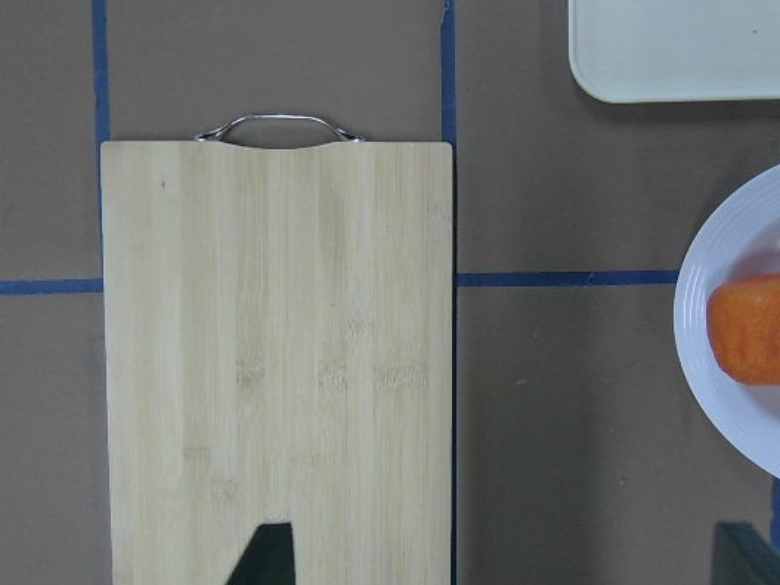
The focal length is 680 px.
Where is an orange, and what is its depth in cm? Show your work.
Position in the image: (768, 319)
Opposite edges: (769, 274), (769, 384)
Size in pixels = 384 - 274 = 110 px
True size ≈ 7.5 cm
Distance from the camera = focal length * true size / size in pixels = 680 * 7.5 / 110 = 46.4 cm
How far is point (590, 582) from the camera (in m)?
0.508
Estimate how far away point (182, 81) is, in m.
0.480
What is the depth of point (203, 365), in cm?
48.3
